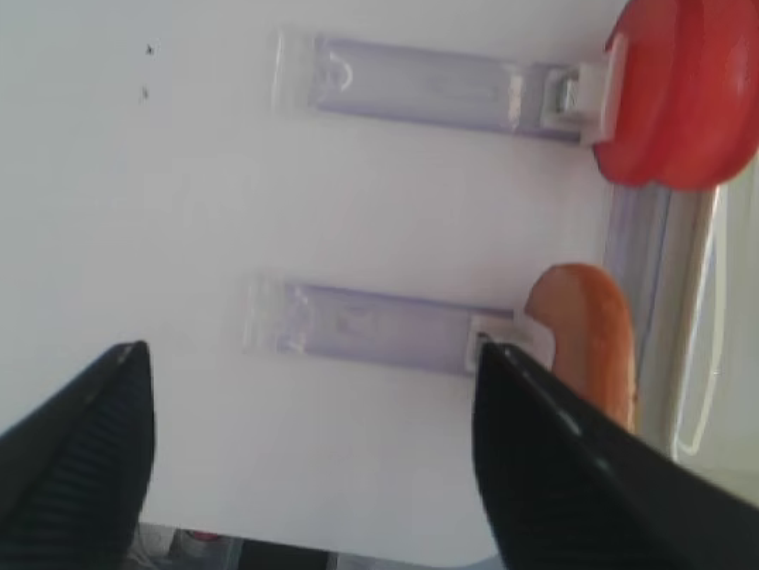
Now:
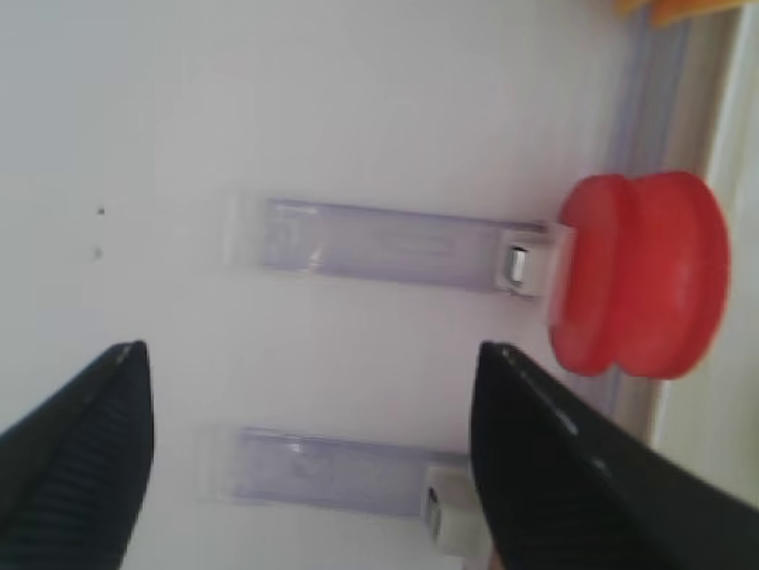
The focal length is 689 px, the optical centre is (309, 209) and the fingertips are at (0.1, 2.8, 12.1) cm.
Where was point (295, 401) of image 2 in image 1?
[339, 251]
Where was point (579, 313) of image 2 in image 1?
[630, 128]
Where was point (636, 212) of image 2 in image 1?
[698, 13]
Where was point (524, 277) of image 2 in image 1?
[573, 103]
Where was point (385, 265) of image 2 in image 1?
[433, 110]
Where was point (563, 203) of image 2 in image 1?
[618, 17]
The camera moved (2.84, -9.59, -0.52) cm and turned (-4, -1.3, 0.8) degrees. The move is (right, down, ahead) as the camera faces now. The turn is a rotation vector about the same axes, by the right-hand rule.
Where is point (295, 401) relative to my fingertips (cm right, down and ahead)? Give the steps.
In image 1: (339, 251)
Lens distortion: small
Without the rotation = (339, 251) rotated by (4, 1.3, -0.8) degrees = (355, 202)
Parallax in y = 202 - 401 = -199 px
Pixels from centre = 202 - 209 = -7 px
Depth = (focal length * move down - pixels from centre * move ahead) / parallax = (689 * (-9.59) - (-7) * (-0.52)) / (-199) = (-6607.51 - 3.64) / (-199) = -6611.15 / (-199) = 33.2 cm
Right of the camera = (x - centre x) * depth / focal length = (295 - 309) * 33.2 / 689 = -0.7 cm
Down from the camera = (y - centre y) * depth / focal length = (401 - 209) * 33.2 / 689 = 9.3 cm
From the fingertips = (right, down, depth) - fingertips = (-0.7, 9.3, 33.2) - (0.1, 2.8, 12.1) = (-0.8, 6.5, 21.1) cm
Is that point where the fingertips would close? no
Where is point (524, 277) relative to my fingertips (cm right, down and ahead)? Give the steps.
In image 1: (573, 103)
Lens distortion: small
Without the rotation = (573, 103) rotated by (4, 1.3, -0.8) degrees = (593, 48)
Parallax in y = 48 - 277 = -229 px
Pixels from centre = 48 - 209 = -161 px
Depth = (focal length * move down - pixels from centre * move ahead) / parallax = (689 * (-9.59) - (-161) * (-0.52)) / (-229) = (-6607.51 - 83.72) / (-229) = -6691.23 / (-229) = 29.2 cm
Right of the camera = (x - centre x) * depth / focal length = (524 - 309) * 29.2 / 689 = 9.1 cm
Down from the camera = (y - centre y) * depth / focal length = (277 - 209) * 29.2 / 689 = 2.9 cm
From the fingertips = (right, down, depth) - fingertips = (9.1, 2.9, 29.2) - (0.1, 2.8, 12.1) = (9.0, 0.1, 17.1) cm
Is that point where the fingertips would close? no
